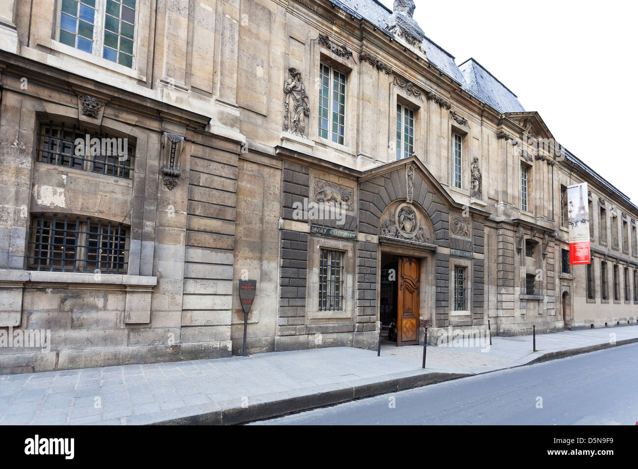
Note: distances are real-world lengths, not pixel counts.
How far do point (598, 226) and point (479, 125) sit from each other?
1758 centimetres

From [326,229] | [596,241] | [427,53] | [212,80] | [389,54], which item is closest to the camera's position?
[212,80]

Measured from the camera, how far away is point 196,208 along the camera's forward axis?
922 centimetres

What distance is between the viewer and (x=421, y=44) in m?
16.4

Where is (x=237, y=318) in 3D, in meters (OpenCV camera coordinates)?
(-2.05, 2.13, 9.98)

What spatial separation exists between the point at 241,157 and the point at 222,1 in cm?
405

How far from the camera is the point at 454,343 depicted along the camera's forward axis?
1531 centimetres

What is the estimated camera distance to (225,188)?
972cm

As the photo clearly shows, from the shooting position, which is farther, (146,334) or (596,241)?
(596,241)

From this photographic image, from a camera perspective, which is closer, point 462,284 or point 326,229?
point 326,229

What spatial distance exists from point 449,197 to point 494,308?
617 centimetres

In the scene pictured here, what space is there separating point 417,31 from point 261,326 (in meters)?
13.0

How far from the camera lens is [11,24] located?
24.0ft

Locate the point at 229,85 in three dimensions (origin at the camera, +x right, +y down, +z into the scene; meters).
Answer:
(-2.29, -3.85, 10.16)

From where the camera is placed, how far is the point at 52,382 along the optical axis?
253 inches

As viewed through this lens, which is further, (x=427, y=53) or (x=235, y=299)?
(x=427, y=53)

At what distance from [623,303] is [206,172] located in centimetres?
3570

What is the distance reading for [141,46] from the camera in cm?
892

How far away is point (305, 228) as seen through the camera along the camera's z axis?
11.4m

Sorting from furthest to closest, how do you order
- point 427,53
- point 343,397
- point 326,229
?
1. point 427,53
2. point 326,229
3. point 343,397

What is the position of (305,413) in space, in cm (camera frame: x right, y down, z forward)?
(-22, 283, 625)

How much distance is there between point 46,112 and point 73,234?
2.38 m
